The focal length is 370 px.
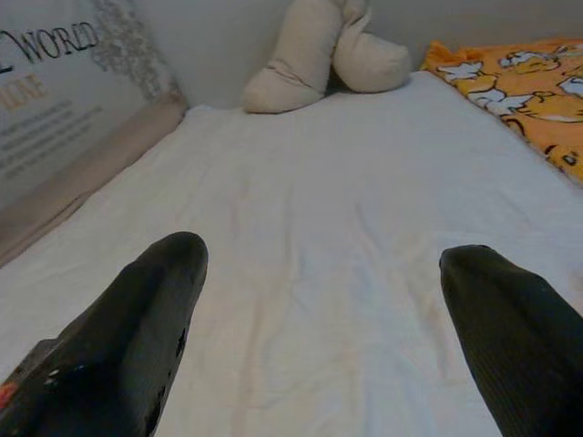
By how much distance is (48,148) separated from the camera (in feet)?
2.33

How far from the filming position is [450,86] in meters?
0.89

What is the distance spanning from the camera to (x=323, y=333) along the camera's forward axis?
340 millimetres

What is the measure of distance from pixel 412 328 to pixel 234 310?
0.584 ft

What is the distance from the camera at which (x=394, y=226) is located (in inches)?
18.17

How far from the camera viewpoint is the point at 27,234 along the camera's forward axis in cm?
63.5

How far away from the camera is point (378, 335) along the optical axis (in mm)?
326

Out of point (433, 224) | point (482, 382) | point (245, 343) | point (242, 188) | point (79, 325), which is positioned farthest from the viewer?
point (242, 188)

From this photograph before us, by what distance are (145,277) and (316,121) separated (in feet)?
2.72

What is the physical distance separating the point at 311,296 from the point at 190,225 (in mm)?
269

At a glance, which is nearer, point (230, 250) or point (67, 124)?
point (230, 250)

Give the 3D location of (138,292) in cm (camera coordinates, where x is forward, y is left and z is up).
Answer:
(6.8, 2.9, -1.3)

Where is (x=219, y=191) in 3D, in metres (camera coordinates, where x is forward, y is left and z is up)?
(0.658, 0.135, 0.051)

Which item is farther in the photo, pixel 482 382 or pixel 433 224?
pixel 433 224

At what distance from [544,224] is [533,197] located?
0.195 ft

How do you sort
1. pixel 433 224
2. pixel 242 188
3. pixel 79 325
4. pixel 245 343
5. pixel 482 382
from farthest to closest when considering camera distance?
pixel 242 188
pixel 433 224
pixel 245 343
pixel 482 382
pixel 79 325

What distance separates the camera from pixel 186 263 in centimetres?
9.0

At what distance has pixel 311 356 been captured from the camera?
32.1 centimetres

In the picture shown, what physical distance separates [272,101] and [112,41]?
44.4 cm

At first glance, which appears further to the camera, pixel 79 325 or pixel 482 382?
pixel 482 382

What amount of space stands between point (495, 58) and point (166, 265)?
116.4cm

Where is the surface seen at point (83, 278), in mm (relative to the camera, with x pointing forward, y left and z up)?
(506, 292, -79)

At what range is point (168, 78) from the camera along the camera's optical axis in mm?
1186
